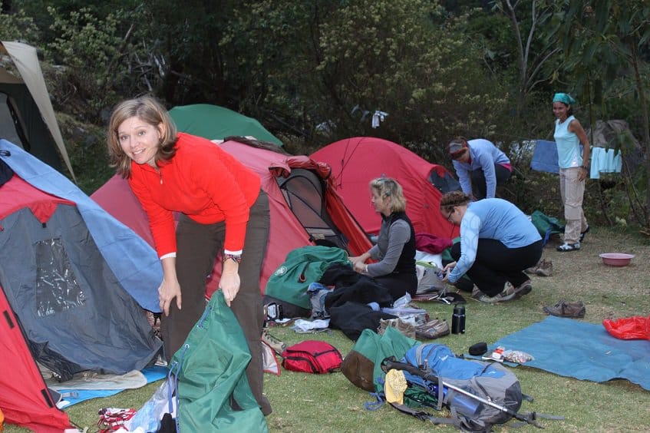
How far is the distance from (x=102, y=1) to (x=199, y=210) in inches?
538

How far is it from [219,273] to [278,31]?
21.6 ft

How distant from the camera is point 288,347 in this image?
4566 millimetres

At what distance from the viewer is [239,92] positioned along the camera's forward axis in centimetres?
1298

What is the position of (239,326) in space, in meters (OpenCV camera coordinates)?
(-0.39, 0.50, 3.15)

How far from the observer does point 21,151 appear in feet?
14.3

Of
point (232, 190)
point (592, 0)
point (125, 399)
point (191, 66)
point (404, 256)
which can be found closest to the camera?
point (232, 190)

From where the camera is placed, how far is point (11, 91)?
10.7 meters

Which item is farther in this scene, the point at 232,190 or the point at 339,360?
the point at 339,360

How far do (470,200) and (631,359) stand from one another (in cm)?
234

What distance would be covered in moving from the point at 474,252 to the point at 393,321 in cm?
119

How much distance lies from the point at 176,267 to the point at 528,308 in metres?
3.51

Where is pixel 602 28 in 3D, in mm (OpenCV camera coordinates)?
(2924, -1975, 7281)

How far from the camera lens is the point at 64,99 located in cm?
1394

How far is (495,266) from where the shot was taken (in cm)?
591

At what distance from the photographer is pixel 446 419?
11.4 ft

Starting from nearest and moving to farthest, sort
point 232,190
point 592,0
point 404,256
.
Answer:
point 232,190 < point 404,256 < point 592,0

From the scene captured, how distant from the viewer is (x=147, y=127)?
2.89 meters

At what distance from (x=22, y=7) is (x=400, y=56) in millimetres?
9836

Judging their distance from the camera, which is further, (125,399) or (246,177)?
(125,399)

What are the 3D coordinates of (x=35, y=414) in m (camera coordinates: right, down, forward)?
(-1.46, 1.00, 3.49)

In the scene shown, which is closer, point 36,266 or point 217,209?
point 217,209

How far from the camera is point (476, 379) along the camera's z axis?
352cm
